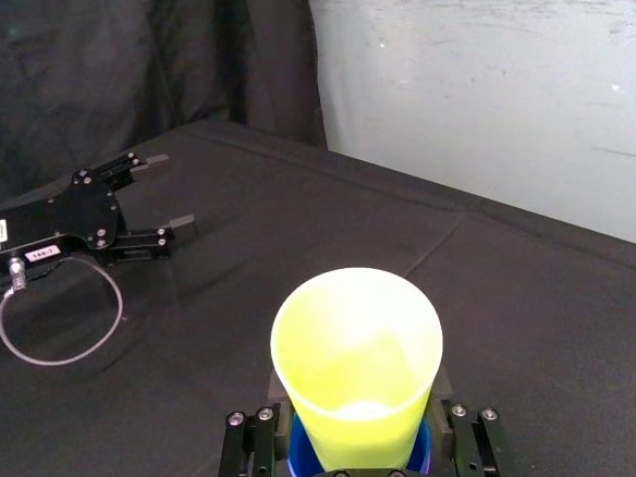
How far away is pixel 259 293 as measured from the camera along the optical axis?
0.411 m

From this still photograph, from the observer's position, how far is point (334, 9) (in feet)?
2.724

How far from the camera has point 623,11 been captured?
503 mm

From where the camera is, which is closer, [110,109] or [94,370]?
[94,370]

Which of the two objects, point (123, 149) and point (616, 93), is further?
point (123, 149)

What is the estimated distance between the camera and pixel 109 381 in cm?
35.5

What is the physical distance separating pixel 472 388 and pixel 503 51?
1.772 ft

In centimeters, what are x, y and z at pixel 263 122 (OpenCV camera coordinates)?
(-11.2, -23.9, 88.9)

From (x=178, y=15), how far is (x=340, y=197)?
1.500 feet

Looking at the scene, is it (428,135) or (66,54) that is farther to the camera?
(428,135)

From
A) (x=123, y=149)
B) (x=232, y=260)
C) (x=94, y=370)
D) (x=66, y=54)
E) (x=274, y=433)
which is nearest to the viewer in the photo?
(x=274, y=433)

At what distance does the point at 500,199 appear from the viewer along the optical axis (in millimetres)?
773

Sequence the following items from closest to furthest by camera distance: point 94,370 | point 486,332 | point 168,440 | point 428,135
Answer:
point 168,440 → point 486,332 → point 94,370 → point 428,135

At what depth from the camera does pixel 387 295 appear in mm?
166

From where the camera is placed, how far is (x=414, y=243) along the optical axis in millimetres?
430

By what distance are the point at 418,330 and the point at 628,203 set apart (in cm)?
61.7

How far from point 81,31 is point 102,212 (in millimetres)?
486

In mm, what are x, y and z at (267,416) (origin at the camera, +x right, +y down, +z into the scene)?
(-18, 63, 151)

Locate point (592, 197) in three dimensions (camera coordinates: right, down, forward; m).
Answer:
(0.423, -0.063, 0.643)

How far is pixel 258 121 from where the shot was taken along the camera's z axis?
2.913ft

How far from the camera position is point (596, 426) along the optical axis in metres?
0.260

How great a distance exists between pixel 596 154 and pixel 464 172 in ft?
0.762

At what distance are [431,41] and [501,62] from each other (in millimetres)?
129
